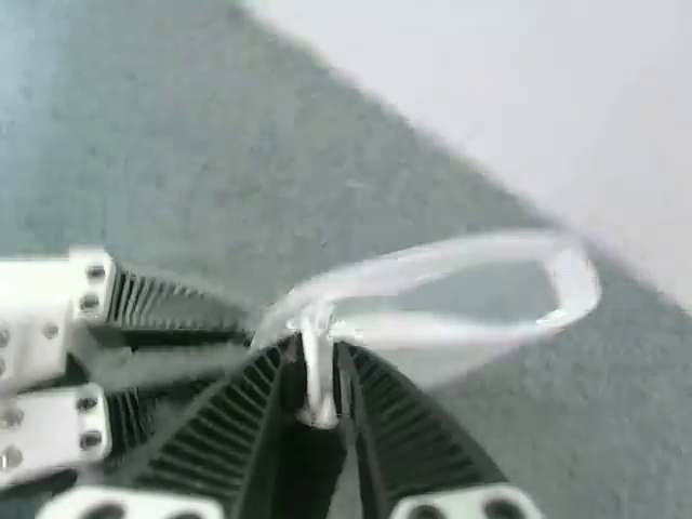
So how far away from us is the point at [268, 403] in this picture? It's about 104mm away.
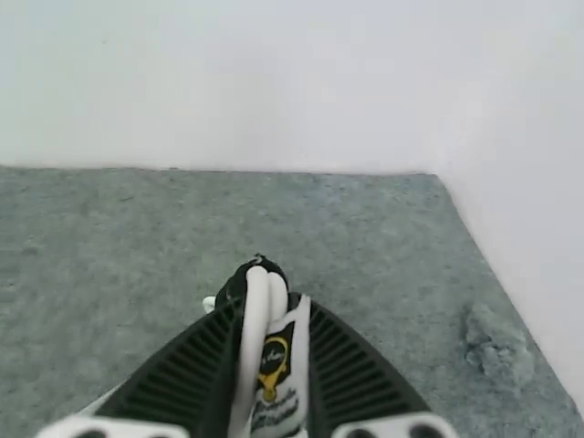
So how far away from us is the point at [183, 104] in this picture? It's about 391mm away.
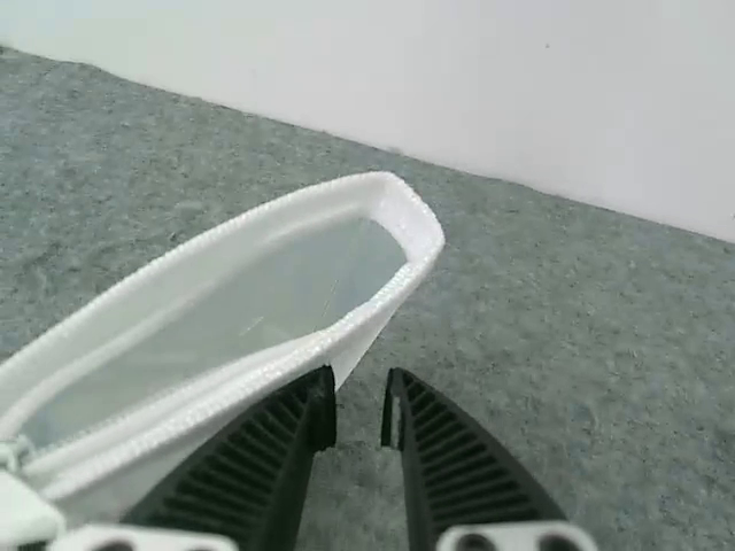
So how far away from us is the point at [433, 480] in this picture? It's about 91mm away.
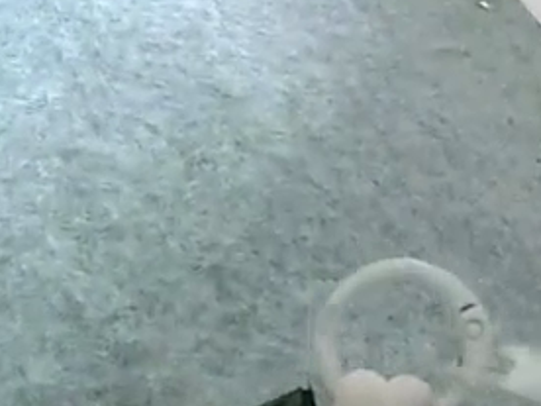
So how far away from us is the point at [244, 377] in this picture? It's about 305mm away.
